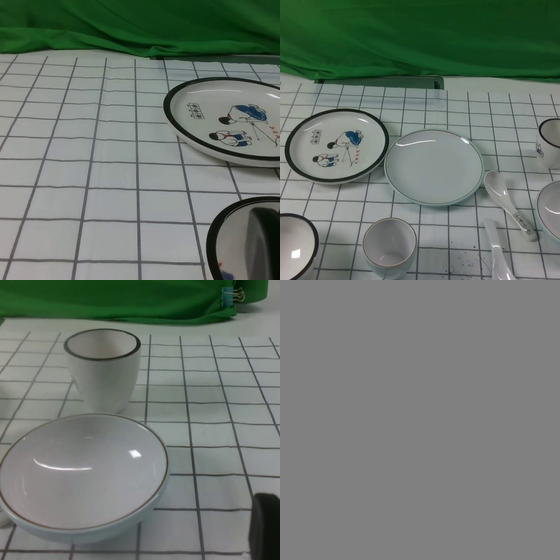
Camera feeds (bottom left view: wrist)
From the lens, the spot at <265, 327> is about 24.0 in away.
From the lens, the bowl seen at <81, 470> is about 13.1 in away.
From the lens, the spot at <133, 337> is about 14.9 in away.
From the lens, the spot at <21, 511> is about 10.7 in away.
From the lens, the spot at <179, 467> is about 13.1 in away.
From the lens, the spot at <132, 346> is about 15.0 in away.
